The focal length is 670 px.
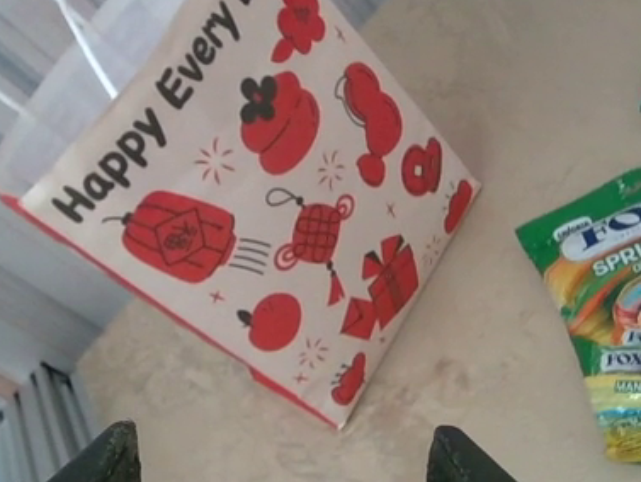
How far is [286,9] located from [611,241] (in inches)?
8.82

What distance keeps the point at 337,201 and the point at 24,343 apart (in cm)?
53.1

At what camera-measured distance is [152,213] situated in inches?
13.02

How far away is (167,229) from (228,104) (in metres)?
0.071

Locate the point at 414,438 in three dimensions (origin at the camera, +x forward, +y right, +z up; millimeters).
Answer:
(423, 58, -123)

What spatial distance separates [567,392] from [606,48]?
0.275 m

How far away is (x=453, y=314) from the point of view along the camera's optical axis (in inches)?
18.11

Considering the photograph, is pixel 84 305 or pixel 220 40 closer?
pixel 220 40

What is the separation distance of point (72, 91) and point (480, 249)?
0.972 feet

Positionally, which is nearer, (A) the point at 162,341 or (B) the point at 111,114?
(B) the point at 111,114

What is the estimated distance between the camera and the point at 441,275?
486 mm

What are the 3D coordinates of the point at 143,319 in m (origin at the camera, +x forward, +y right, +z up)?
(0.698, -0.187, -0.083)

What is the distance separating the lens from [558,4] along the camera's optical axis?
0.576 metres

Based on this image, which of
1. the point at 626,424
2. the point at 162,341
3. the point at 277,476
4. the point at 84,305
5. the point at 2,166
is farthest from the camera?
the point at 84,305

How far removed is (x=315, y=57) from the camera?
14.84 inches

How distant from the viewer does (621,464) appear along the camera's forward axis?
0.344 metres

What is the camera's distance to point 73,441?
659 millimetres

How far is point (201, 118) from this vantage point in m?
0.333

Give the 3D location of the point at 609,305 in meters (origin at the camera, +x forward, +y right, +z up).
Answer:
(0.366, 0.153, -0.034)

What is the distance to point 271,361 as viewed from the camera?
0.397 metres

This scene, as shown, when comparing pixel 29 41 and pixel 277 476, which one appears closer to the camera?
pixel 277 476

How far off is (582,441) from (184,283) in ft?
0.744

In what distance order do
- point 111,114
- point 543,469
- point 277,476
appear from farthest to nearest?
point 277,476, point 543,469, point 111,114
